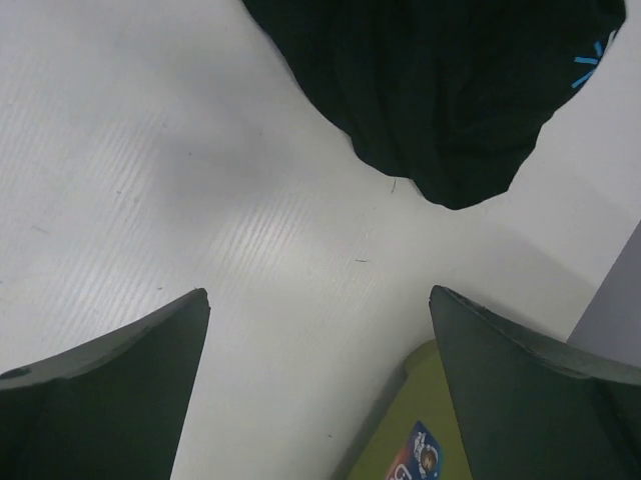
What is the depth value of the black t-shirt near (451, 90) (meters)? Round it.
0.28 meters or so.
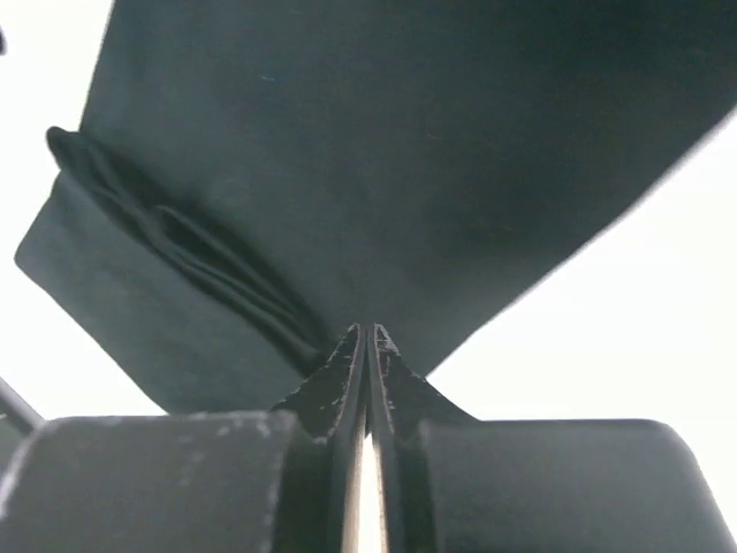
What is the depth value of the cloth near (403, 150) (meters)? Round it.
0.18 meters or so.
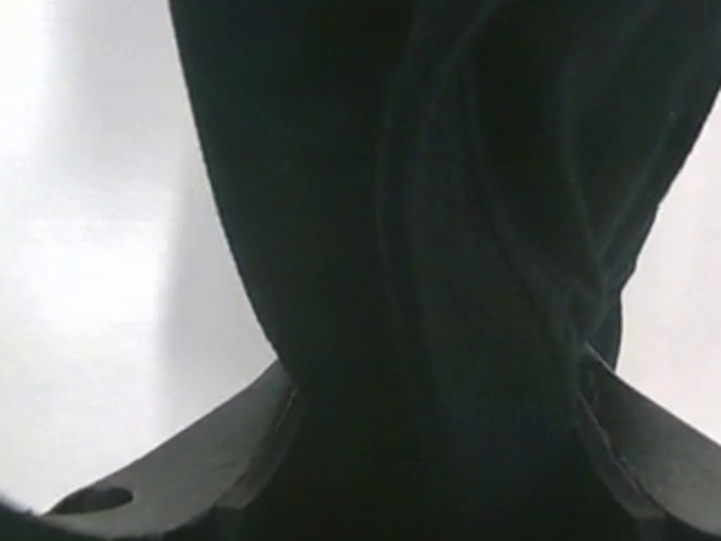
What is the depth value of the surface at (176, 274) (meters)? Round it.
0.31 meters or so.
